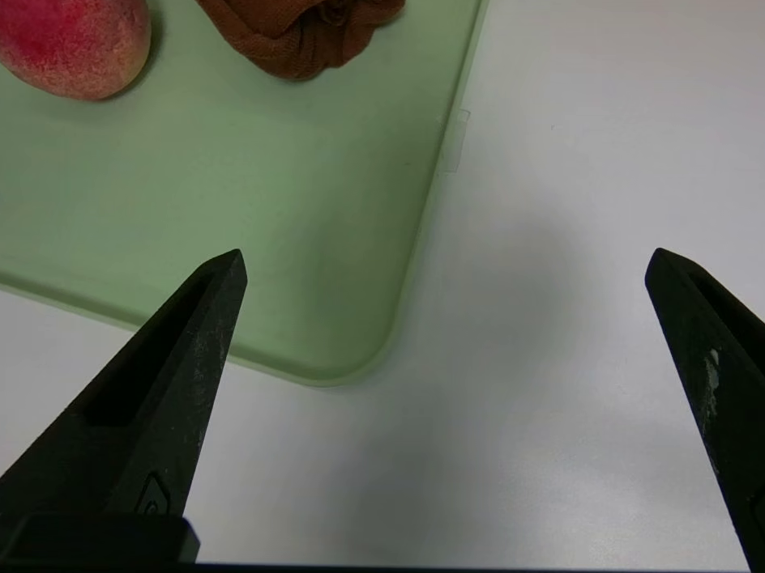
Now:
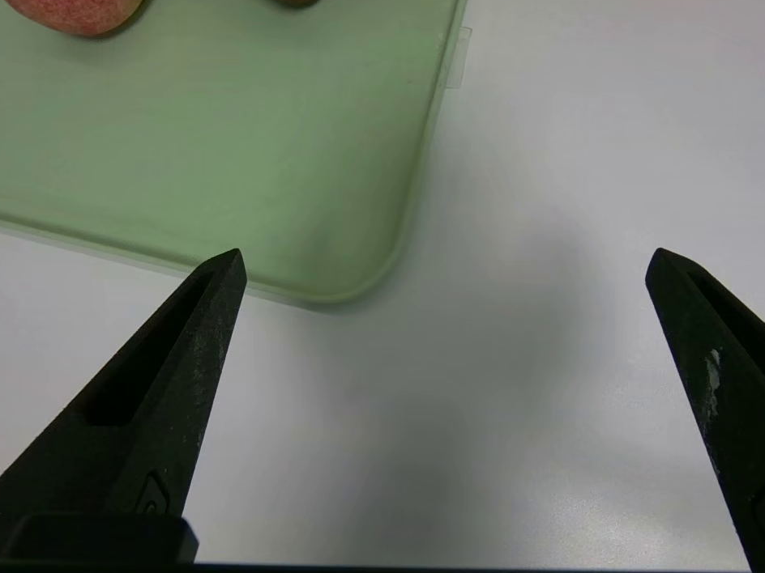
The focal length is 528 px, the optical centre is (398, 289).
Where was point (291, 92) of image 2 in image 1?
[291, 167]
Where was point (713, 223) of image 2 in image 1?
hidden
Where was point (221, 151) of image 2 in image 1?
[221, 223]
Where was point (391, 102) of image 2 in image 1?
[389, 182]
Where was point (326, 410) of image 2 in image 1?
[322, 488]
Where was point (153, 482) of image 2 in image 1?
on the gripper
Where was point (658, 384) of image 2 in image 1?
[642, 478]
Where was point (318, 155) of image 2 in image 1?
[317, 233]
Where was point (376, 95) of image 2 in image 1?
[374, 174]
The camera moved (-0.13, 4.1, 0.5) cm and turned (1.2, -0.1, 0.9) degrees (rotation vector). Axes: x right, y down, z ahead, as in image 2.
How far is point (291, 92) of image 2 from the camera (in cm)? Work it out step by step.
In image 1: (291, 167)
Lens distortion: small
With the camera's turn undone = (291, 167) rotated by (-1.2, 0.1, -0.9) degrees = (291, 180)
Shift in y = 180 - 92 = 88 px
Pixels from centre = 180 - 289 = -109 px
Depth = (focal length * move down - pixels from centre * move ahead) / shift = (528 * 4.1 - (-109) * 0.5) / 88 = (2164.8 - (-54.5)) / 88 = 2219.3 / 88 = 25.2 cm
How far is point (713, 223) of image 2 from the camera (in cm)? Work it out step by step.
In image 1: hidden, so can't triangulate
Depth by eye ≈ 20.6 cm
